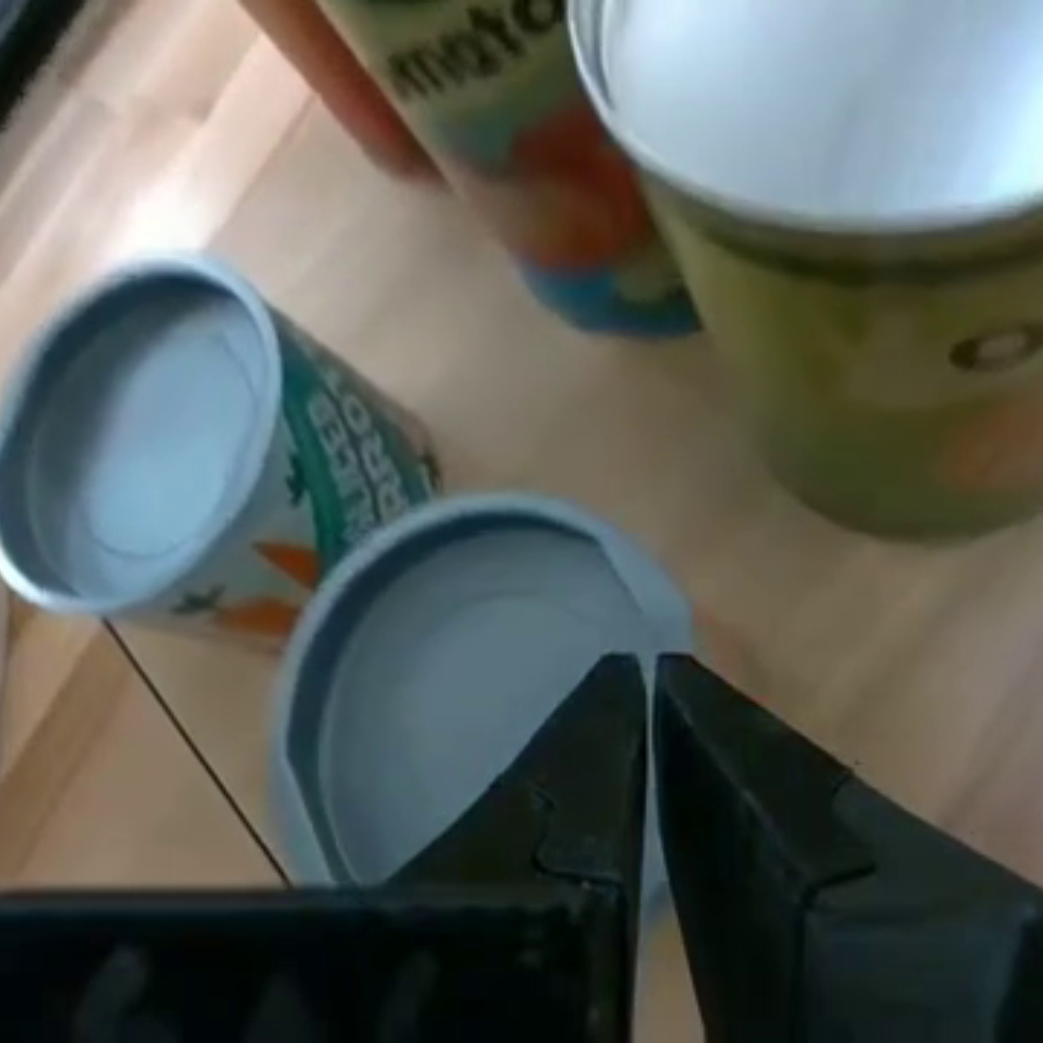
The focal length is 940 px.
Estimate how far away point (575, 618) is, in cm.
14.0
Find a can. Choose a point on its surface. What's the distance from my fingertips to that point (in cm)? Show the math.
Where the fingertips would meet: at (649, 694), depth ≈ 11.0 cm
Can: at (201, 459), depth ≈ 16.6 cm
Forward = object depth − fingertip depth = 16.6 − 11.0 = 5.6 cm
Right of the fingertips ≈ -7.4 cm
Down from the fingertips ≈ -3.2 cm
Total distance = √(forward² + right² + down²) = √(5.6² + (-7.4)² + (-3.2)²) = 9.8 cm
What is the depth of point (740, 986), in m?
0.07
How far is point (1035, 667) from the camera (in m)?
0.20
